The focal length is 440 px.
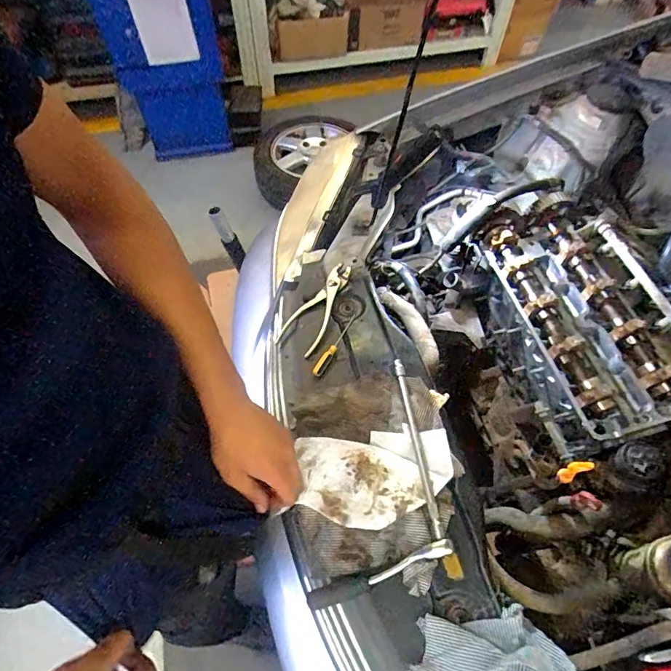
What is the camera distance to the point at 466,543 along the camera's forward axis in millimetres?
580

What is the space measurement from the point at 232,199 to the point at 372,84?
0.918 m

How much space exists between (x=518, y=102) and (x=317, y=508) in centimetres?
97.7

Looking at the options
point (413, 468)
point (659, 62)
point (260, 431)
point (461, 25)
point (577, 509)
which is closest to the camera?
point (260, 431)

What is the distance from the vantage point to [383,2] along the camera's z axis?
2384 millimetres

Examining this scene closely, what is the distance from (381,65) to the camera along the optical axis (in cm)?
230.8

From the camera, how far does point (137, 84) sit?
2.077 m

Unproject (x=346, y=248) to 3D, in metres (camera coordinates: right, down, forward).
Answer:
(0.021, -0.169, 0.861)

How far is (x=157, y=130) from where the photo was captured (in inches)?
85.97

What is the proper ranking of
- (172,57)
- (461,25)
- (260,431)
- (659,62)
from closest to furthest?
(260,431) → (659,62) → (172,57) → (461,25)

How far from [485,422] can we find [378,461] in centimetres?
55.2

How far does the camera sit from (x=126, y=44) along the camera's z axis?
1.961 meters

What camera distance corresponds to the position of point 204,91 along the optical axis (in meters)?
2.083

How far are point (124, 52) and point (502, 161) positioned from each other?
182.7 centimetres

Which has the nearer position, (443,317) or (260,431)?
(260,431)

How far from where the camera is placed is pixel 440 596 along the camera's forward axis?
0.563 metres

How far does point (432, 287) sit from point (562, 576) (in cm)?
64.8

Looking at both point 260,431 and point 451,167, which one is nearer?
point 260,431

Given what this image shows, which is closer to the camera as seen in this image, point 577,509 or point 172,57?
point 577,509

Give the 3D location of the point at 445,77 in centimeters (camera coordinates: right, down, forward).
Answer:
(57.4, -134.2, 231.9)

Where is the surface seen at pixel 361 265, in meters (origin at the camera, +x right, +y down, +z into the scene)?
(0.050, -0.133, 0.849)

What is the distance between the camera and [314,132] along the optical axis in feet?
6.912

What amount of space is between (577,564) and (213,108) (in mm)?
2256
